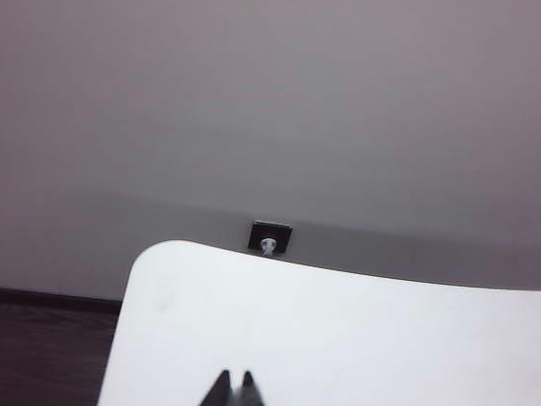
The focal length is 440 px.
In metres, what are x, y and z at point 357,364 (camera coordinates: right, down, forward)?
(0.085, 0.158, 0.431)

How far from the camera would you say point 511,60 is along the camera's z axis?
27.12 inches

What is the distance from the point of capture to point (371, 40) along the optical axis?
672 mm

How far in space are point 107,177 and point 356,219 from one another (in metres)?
0.506

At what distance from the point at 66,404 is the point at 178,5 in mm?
896

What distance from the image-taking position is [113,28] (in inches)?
26.47

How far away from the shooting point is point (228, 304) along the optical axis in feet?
1.494

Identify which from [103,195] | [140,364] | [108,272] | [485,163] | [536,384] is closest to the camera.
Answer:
[140,364]

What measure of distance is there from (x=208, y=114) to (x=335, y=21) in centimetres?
25.8

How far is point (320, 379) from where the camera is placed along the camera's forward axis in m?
0.413

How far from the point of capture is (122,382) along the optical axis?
0.377 metres

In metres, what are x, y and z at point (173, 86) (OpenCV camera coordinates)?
(-0.159, -0.191, 0.732)

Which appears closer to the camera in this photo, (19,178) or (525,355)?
(525,355)

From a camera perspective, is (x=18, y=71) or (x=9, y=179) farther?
(x=9, y=179)

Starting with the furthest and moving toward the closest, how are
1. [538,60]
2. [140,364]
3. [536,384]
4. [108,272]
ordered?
1. [108,272]
2. [538,60]
3. [536,384]
4. [140,364]

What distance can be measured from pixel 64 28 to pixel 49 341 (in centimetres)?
78.8

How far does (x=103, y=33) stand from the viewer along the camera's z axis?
26.68 inches

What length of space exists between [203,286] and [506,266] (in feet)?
2.713

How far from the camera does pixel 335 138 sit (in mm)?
792

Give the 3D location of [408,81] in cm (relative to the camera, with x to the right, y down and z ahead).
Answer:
(22.3, -19.6, 71.6)

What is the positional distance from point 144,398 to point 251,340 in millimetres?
109

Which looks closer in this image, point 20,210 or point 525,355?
point 525,355

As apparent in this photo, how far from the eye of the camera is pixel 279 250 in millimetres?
994
